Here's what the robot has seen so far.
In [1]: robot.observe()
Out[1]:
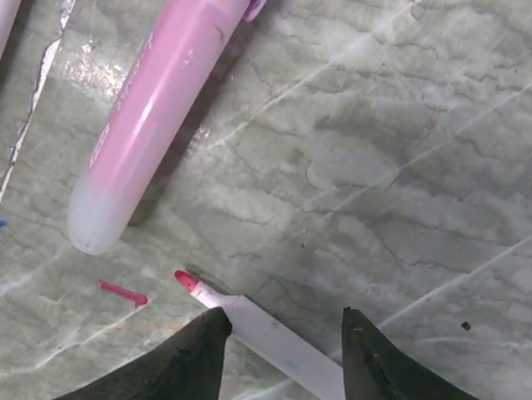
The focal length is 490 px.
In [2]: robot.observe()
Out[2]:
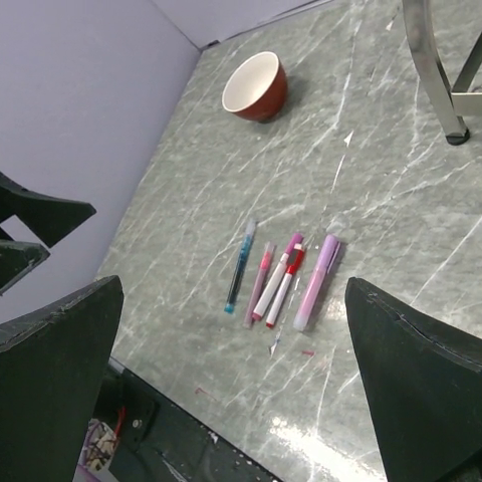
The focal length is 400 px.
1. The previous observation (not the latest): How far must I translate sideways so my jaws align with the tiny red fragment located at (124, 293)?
Left by 5.2 centimeters
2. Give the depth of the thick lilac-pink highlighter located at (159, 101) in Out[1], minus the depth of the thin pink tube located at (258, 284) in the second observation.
-40.8 centimeters
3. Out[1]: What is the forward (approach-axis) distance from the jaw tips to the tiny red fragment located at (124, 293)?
1.3 centimeters
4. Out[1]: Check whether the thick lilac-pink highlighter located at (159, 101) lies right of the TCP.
No
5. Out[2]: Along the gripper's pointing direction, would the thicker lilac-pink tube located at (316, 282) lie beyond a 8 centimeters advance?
Yes
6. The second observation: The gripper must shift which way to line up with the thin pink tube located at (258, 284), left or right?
Right
